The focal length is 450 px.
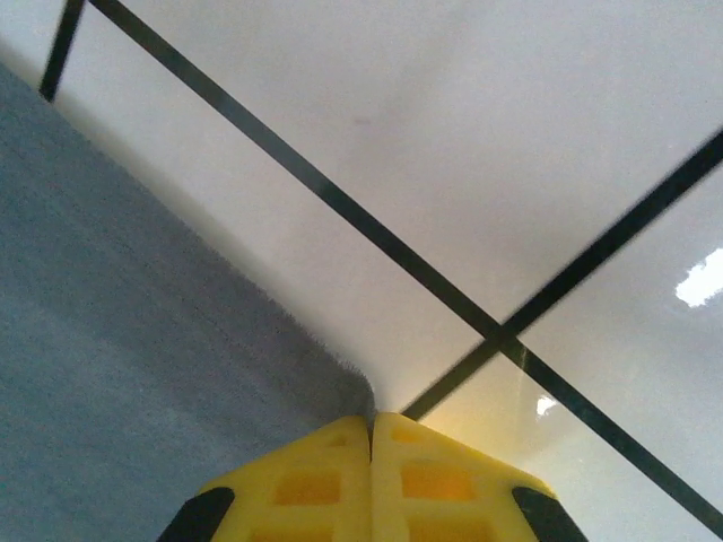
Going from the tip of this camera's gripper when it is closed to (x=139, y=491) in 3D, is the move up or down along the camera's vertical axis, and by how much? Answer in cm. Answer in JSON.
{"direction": "down", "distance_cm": 2.7}

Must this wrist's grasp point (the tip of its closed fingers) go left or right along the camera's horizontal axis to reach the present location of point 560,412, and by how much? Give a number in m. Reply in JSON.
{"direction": "right", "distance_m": 0.035}

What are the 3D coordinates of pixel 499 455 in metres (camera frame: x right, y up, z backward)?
(0.028, -0.036, -0.089)

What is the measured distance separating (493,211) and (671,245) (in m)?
0.027

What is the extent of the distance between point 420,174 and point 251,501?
5.6cm

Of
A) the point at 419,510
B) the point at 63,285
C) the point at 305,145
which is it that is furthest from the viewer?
the point at 63,285

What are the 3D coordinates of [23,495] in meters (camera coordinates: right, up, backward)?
(-0.109, -0.071, -0.142)

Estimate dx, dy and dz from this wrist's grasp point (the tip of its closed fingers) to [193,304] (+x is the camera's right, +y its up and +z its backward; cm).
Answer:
(-3.8, 2.8, -0.4)

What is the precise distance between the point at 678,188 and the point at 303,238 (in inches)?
2.42

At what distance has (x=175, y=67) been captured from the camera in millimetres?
81

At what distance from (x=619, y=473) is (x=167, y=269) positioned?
99 mm

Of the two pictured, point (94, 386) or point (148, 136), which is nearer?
point (148, 136)

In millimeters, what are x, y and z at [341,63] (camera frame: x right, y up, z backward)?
(-3, 35, -72)

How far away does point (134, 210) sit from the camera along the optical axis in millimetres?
93

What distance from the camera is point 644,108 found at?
0.063 m

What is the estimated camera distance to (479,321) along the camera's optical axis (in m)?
0.081

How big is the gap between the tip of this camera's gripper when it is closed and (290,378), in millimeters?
21

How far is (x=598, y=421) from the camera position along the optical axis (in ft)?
0.267

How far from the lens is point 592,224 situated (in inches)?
2.76

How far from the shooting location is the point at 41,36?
0.284ft

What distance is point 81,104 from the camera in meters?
0.089

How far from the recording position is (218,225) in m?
0.089

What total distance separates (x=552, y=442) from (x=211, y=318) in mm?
74

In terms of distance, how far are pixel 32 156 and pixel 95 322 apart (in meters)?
0.039

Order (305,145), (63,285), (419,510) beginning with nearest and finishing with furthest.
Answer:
(419,510) → (305,145) → (63,285)

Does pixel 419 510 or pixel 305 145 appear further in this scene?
pixel 305 145
